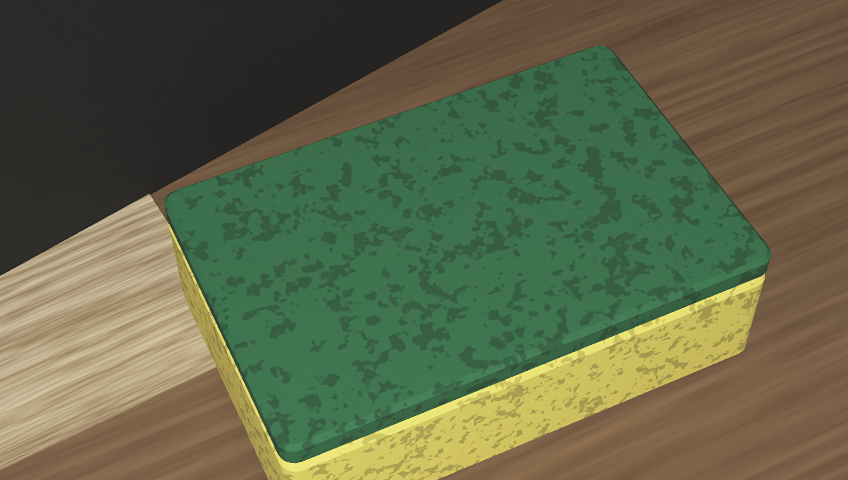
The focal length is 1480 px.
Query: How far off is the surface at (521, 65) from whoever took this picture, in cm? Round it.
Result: Somewhere near 37 centimeters.
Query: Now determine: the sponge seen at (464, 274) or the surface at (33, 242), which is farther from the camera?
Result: The surface at (33, 242) is more distant.
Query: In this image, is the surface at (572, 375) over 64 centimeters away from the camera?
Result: No.
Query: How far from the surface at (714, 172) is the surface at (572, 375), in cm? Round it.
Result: 8 centimeters or so.
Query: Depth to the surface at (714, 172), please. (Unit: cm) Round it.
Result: It's about 35 centimeters away.
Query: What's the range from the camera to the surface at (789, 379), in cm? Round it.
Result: Approximately 31 centimeters.
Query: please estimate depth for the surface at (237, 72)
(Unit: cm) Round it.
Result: Its depth is about 34 centimeters.
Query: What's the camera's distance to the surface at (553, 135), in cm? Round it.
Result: Roughly 31 centimeters from the viewpoint.
